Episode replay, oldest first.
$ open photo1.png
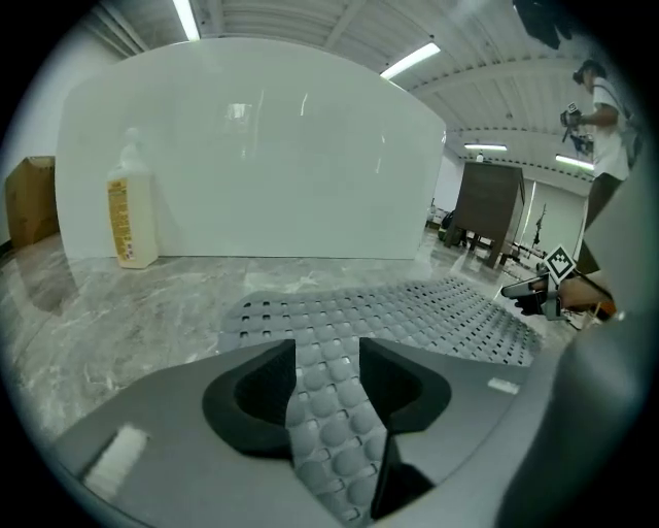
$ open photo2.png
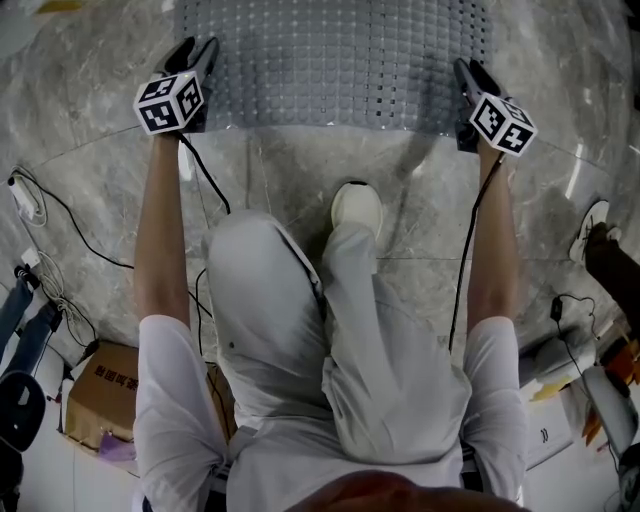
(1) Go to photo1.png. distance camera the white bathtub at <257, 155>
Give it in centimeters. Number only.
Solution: 27.8
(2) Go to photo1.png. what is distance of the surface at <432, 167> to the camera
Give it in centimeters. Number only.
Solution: 44.5
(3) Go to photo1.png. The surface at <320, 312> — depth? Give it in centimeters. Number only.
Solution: 23.3
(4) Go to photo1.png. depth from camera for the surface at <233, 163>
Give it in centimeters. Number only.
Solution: 26.7
